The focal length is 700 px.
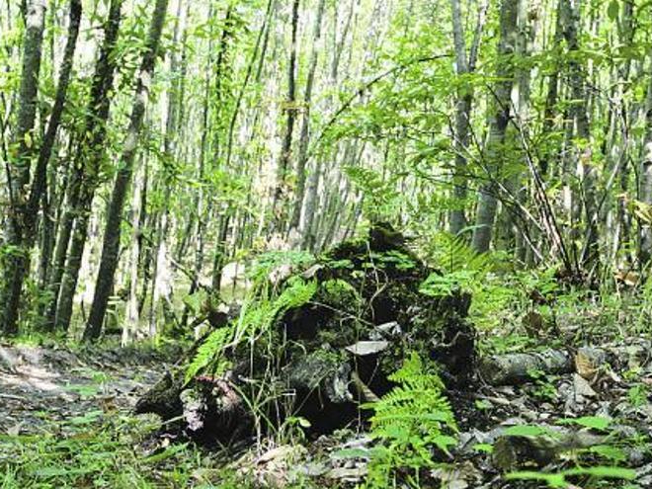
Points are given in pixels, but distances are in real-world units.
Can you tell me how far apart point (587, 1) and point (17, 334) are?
923 centimetres

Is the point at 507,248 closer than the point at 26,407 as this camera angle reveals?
No

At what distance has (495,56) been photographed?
5157mm

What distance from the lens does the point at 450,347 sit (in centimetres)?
323

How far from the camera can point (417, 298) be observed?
3.42 meters

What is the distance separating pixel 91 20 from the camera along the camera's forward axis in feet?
23.7

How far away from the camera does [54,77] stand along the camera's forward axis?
1092cm

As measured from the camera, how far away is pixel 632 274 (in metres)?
4.88

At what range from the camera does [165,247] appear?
11460 millimetres

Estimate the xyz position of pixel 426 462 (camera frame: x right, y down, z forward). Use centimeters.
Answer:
(32, 70, 224)

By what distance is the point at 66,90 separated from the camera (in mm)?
6615

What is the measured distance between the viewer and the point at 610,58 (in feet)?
16.2

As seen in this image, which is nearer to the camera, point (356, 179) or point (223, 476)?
point (223, 476)

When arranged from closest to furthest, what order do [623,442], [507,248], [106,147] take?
[623,442], [106,147], [507,248]

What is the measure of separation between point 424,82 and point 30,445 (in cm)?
386

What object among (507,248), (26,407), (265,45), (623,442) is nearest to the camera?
(623,442)

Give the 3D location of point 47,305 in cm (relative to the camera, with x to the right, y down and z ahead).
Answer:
(-362, 80, 912)

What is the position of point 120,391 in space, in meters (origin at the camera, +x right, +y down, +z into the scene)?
(-1.43, 1.02, 4.85)

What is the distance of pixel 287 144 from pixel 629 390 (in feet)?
23.5

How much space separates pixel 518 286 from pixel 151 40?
14.9ft

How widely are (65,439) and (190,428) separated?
0.58 m

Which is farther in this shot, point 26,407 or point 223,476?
point 26,407

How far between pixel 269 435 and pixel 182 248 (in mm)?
14420
